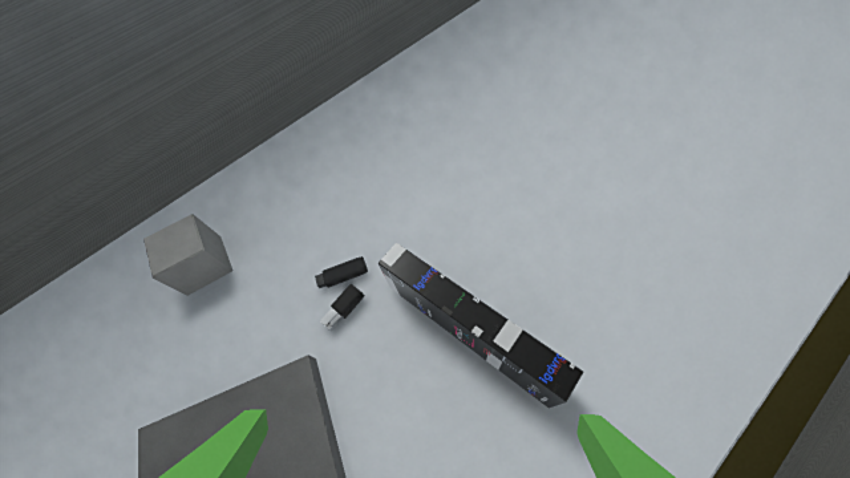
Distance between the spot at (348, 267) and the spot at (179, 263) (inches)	5.5 inches
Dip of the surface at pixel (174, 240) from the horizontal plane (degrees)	0 deg
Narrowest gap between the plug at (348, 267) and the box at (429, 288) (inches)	1.0 inches
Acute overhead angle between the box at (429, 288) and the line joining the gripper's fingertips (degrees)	38 deg
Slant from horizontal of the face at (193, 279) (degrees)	90 deg
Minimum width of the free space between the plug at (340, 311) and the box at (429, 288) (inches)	0.9 inches
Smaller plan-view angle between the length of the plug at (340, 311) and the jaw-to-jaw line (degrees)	53 deg
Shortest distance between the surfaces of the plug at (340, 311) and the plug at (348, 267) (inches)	0.3 inches
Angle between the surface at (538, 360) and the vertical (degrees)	90 deg
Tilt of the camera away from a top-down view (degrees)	29 deg
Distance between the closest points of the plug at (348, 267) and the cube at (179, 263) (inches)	3.4 inches
